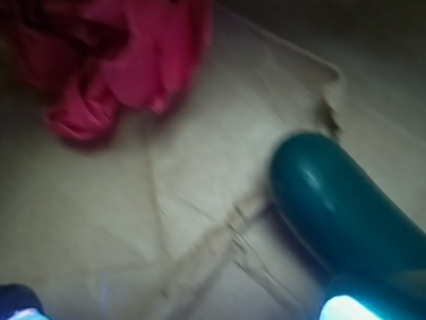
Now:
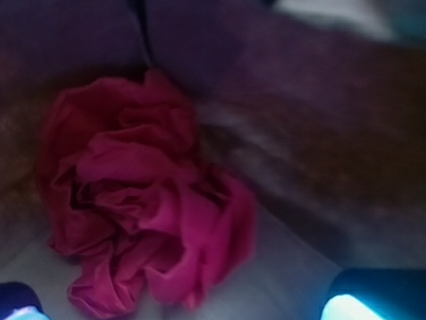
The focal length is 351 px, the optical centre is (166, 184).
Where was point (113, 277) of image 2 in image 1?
[84, 96]
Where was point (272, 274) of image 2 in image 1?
[244, 79]
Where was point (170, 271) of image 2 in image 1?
[128, 68]
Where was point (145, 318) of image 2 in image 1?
[125, 138]
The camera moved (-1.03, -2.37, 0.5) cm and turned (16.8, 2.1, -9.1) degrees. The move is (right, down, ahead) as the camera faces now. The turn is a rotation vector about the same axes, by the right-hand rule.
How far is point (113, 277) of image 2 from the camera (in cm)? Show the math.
In image 1: (84, 96)
Lens distortion: small
With the camera's turn undone = (84, 96) rotated by (-16.8, -2.1, 9.1) degrees = (80, 188)
Parallax in y = 188 - 277 = -89 px
Pixels from centre = 188 - 184 = 4 px
Depth = (focal length * move down - pixels from centre * move ahead) / parallax = (351 * (-2.37) - 4 * 0.5) / (-89) = (-831.87 - 2) / (-89) = -833.87 / (-89) = 9.4 cm
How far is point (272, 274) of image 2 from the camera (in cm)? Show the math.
In image 1: (244, 79)
Lens distortion: small
With the camera's turn undone = (244, 79) rotated by (-16.8, -2.1, 9.1) degrees = (235, 197)
Parallax in y = 197 - 274 = -77 px
Pixels from centre = 197 - 184 = 13 px
Depth = (focal length * move down - pixels from centre * move ahead) / parallax = (351 * (-2.37) - 13 * 0.5) / (-77) = (-831.87 - 6.5) / (-77) = -838.37 / (-77) = 10.9 cm
